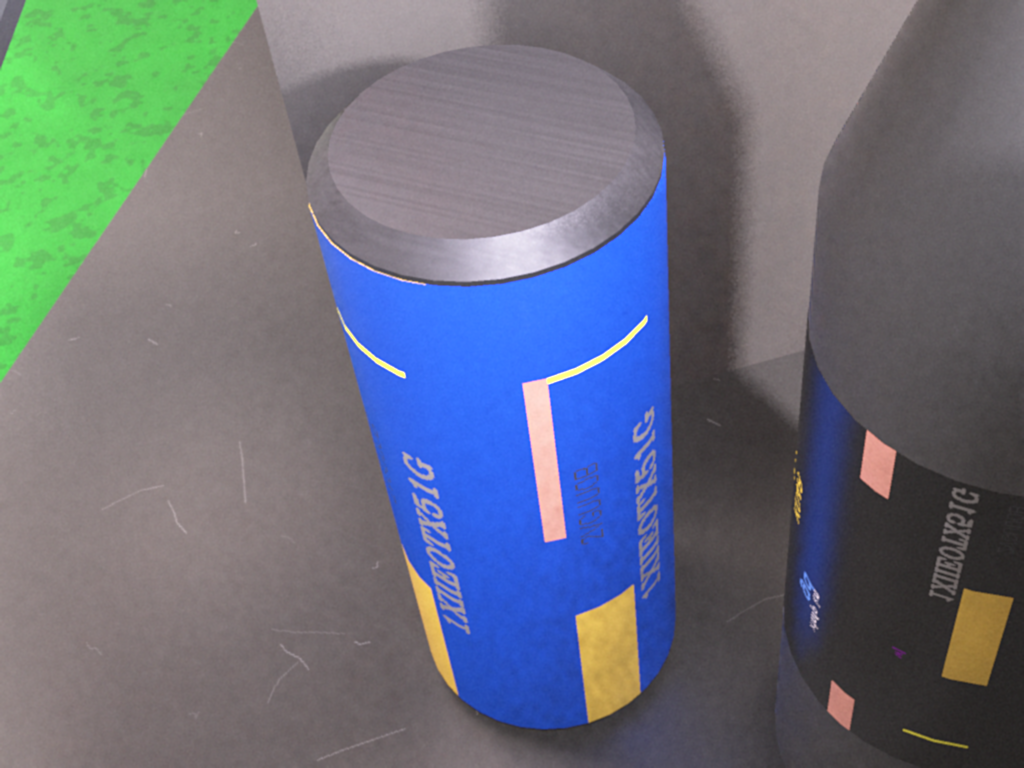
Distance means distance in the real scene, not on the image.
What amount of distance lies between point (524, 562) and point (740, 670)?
0.076 metres

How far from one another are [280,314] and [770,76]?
0.155 metres

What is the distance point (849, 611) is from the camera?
21.1 cm

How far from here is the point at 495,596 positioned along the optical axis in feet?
0.801

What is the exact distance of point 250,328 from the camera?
37.2 centimetres

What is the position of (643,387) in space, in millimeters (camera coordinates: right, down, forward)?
(21, 1, 218)

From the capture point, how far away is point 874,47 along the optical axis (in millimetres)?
283

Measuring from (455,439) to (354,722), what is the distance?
10.2 cm

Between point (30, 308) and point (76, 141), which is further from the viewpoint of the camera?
point (76, 141)

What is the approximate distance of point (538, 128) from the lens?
20.0cm

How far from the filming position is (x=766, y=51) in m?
0.277

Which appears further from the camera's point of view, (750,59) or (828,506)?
(750,59)

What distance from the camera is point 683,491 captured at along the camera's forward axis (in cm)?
32.1

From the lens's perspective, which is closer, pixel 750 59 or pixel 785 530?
pixel 750 59

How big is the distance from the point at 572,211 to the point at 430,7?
0.080 metres

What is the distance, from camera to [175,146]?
43.0 centimetres

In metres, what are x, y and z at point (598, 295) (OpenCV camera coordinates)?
(0.012, -0.012, 0.195)

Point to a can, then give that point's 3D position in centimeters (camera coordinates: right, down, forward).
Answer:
(514,366), at (0.0, -0.3, 19.9)
